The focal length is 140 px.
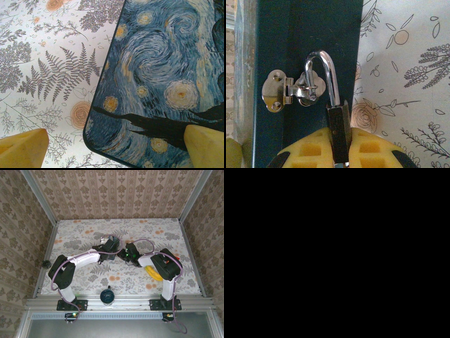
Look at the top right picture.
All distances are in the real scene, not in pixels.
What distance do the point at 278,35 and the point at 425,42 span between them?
0.266 feet

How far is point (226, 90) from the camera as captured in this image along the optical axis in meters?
0.543

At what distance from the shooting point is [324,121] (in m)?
0.098

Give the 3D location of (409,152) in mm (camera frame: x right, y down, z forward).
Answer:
(43, 42, 83)

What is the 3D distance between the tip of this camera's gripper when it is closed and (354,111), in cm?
2.9

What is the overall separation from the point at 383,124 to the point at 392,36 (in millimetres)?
61

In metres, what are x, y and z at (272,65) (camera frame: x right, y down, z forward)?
(-0.035, -0.010, 0.071)

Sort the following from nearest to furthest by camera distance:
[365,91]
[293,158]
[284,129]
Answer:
1. [293,158]
2. [284,129]
3. [365,91]

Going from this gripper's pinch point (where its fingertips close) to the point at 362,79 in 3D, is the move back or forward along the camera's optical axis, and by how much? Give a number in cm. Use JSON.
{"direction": "forward", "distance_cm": 1.8}

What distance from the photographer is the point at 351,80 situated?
113 millimetres

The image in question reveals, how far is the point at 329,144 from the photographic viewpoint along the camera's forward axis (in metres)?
0.071

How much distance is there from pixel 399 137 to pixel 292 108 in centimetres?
7.0

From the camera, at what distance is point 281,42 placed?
0.238ft

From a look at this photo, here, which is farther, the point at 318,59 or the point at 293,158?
the point at 318,59

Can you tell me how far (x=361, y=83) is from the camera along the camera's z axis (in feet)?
0.367

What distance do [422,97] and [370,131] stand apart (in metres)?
0.046

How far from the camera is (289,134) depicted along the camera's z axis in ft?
0.270

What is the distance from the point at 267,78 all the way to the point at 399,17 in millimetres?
88

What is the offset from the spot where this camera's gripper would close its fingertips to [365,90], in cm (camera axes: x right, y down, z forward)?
(2.0, -3.0, 1.5)

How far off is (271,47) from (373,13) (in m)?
0.078

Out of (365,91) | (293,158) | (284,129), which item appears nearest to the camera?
(293,158)

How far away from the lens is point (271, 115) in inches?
2.94

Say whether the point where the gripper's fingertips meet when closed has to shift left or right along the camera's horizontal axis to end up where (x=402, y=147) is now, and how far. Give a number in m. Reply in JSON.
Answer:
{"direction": "right", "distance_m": 0.039}

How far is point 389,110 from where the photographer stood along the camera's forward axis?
93mm

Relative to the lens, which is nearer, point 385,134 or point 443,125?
point 443,125

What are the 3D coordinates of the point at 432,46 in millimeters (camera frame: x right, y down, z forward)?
(51, -21, 74)

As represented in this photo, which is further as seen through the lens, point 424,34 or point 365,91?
point 365,91
